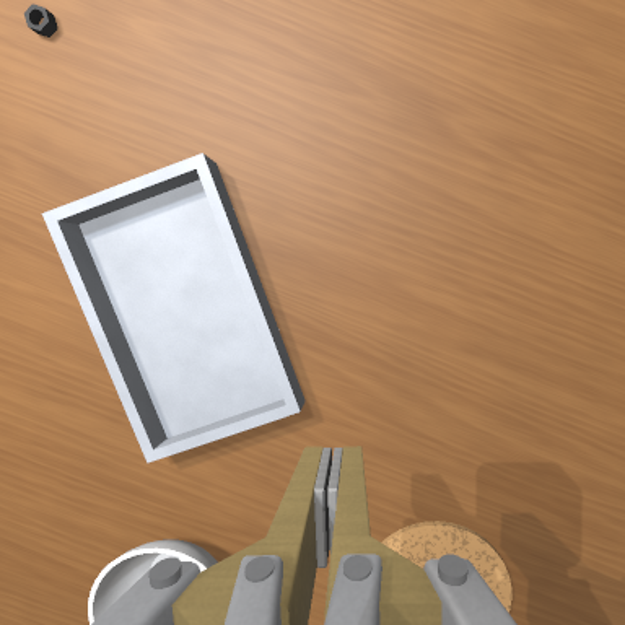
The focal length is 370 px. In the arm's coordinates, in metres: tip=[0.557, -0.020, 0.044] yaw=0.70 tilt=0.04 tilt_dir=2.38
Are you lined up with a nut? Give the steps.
Nut: pixel (36, 17)
Going straight down, the gripper lands at: (352, 365)
Error right in the picture ~ -0.178 m
Error up in the picture ~ 0.211 m
Picture right, in the arm's axes = (cos(yaw), sin(yaw)) = (cos(0.70), sin(0.70)) = (0.765, 0.644)
Picture up, in the arm's axes = (-sin(yaw), cos(yaw)) = (-0.644, 0.765)
Move = error right * picture right + error up * picture up = -0.178 * (0.765, 0.644) + 0.211 * (-0.644, 0.765) = (-0.272, 0.047) m
New position = tip + move = (0.557, -0.020) + (-0.272, 0.047) = (0.285, 0.027) m
Distance to move = sqrt((-0.272)**2 + 0.047**2) = 0.276 m
Lined up (within 0.02 m)? 0.276 >= 0.02, so no
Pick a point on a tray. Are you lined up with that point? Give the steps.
Tray: pixel (176, 306)
Going straight down, the gripper lands at: (352, 365)
Error right in the picture ~ -0.108 m
Error up in the picture ~ 0.040 m
Picture right, in the arm's axes = (cos(yaw), sin(yaw)) = (cos(0.70), sin(0.70)) = (0.765, 0.644)
Picture up, in the arm's axes = (-sin(yaw), cos(yaw)) = (-0.644, 0.765)
Move = error right * picture right + error up * picture up = -0.108 * (0.765, 0.644) + 0.040 * (-0.644, 0.765) = (-0.108, -0.039) m
New position = tip + move = (0.557, -0.020) + (-0.108, -0.039) = (0.449, -0.059) m
Distance to move = sqrt((-0.108)**2 + (-0.039)**2) = 0.115 m
Lined up (within 0.02 m)? 0.115 >= 0.02, so no
